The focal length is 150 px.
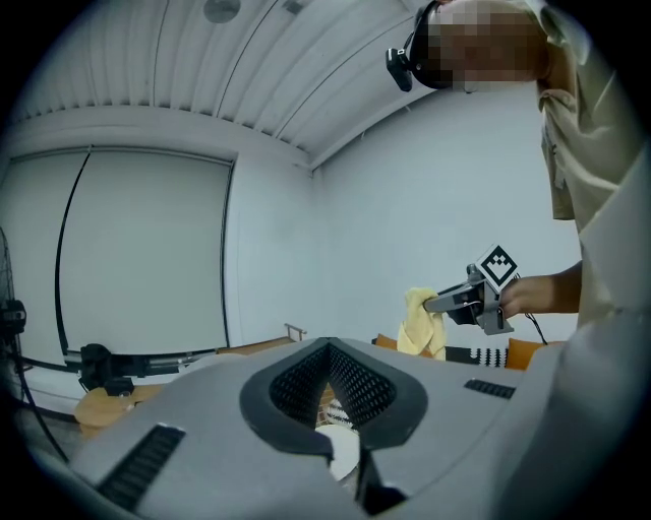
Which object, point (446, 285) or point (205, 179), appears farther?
point (205, 179)

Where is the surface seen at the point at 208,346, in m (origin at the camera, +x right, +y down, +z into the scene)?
(-1.080, 0.781, 1.099)

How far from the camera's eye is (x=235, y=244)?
124.4 centimetres

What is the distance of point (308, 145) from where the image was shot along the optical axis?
171.6 cm

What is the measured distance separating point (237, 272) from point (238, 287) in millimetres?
134

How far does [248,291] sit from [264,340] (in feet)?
1.618

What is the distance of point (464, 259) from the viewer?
2.767 feet

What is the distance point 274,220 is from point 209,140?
3.612ft

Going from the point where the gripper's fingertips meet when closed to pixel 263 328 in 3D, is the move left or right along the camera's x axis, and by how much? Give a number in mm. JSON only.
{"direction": "left", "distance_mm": 587}

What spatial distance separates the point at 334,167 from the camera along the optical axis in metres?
1.774

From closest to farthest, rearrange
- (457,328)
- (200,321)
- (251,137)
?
(457,328) < (200,321) < (251,137)

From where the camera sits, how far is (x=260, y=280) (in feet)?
4.475

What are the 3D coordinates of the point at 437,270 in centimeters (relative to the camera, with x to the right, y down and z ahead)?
(82.8, 6.3, 98.4)

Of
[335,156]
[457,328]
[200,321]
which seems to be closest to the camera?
[457,328]

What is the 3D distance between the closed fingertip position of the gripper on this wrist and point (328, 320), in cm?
183.6

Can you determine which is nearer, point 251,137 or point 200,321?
point 200,321

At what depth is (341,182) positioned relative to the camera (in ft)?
5.558

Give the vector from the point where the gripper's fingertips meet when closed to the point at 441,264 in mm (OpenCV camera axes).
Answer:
(838, -36, 850)

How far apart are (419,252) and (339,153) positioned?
1546 millimetres

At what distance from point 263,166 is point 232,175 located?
357 millimetres

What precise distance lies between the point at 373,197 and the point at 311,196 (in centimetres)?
83.0

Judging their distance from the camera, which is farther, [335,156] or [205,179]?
[335,156]

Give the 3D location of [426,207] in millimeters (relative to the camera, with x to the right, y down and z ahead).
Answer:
(784, -424, 1028)

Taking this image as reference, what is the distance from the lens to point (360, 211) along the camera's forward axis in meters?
1.507

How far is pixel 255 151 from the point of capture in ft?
4.618

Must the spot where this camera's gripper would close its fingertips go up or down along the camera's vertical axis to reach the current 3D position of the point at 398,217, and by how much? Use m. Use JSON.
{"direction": "up", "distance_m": 0.433}

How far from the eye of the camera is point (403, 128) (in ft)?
3.540
